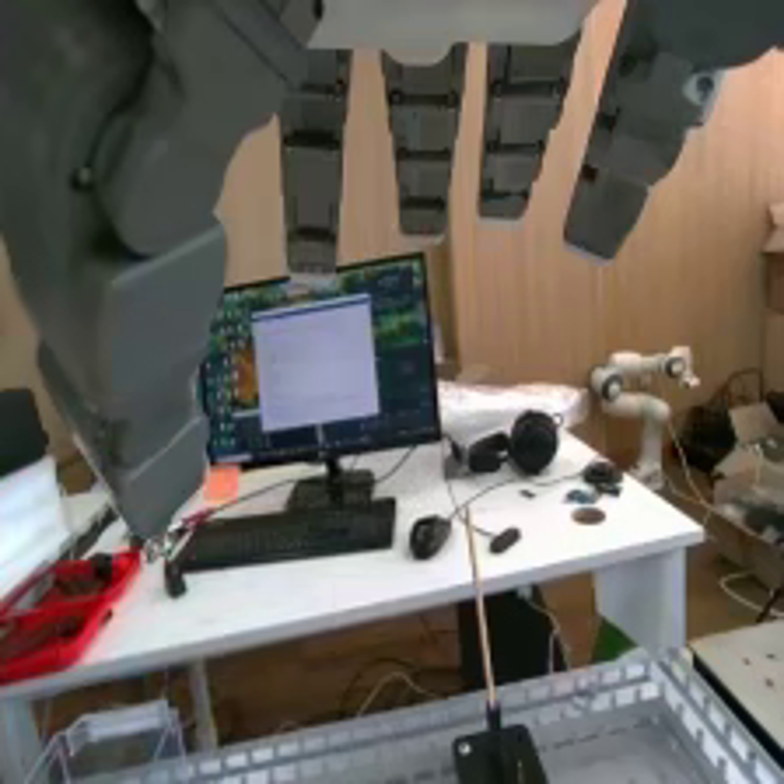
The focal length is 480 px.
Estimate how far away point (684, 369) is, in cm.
256.5
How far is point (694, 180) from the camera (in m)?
2.737
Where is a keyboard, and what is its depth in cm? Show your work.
Location: (295, 533)
Edges: (185, 548), (393, 523)
Apparent size = sqrt((393 - 185)**2 + (548 - 523)**2) = 209 px
Physical size ~ 43.2 cm
Distance from the camera = focal length * physical size / apparent size = 480 * 43.2 / 209 = 99.2 cm
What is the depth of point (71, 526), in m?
1.252
